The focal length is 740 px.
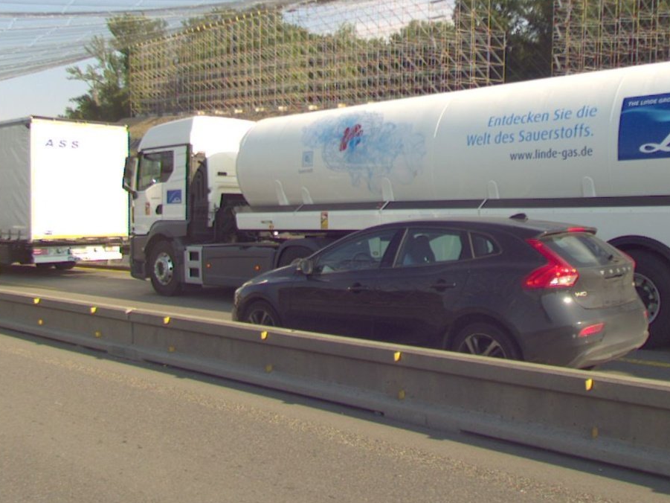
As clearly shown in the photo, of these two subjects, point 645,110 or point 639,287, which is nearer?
point 639,287

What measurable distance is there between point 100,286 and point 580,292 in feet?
45.7

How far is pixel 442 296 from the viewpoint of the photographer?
5921 mm

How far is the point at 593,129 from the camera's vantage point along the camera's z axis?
828 centimetres

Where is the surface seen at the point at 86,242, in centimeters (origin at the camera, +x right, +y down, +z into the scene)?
(-636, -24, 1965)

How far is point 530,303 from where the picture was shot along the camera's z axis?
5.33 meters

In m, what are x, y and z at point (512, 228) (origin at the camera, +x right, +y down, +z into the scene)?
(1.39, -0.17, 5.70)

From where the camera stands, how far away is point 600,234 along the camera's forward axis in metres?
5.08

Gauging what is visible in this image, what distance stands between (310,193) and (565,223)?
6.88 meters

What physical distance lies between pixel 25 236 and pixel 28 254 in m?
0.49

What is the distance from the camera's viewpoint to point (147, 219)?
14.8 meters

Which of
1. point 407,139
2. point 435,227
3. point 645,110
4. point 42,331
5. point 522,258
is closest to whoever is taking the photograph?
point 522,258

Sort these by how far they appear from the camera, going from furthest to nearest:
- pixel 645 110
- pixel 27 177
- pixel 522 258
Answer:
pixel 27 177 → pixel 645 110 → pixel 522 258

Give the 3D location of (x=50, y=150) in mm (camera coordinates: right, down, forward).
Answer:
(-7060, -2460, 18958)

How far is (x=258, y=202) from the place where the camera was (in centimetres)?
1303

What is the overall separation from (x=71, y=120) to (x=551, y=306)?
16.6 meters

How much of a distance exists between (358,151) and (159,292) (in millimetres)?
5516

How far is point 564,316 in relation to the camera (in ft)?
17.3

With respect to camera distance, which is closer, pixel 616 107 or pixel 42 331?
pixel 616 107

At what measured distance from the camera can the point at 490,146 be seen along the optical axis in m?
9.17

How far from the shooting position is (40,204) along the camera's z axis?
18.9 m

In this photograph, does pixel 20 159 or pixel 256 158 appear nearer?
pixel 256 158

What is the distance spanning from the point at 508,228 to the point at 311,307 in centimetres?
231
